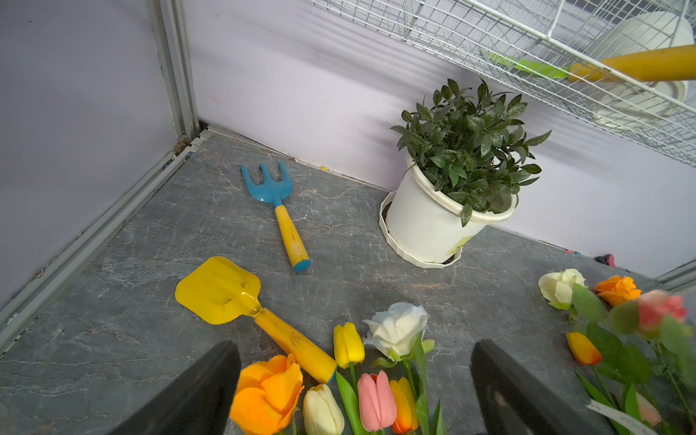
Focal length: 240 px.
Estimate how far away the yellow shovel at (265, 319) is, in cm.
27.2
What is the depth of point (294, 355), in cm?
25.8
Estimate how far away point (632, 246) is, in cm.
58.2
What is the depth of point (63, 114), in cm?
27.3
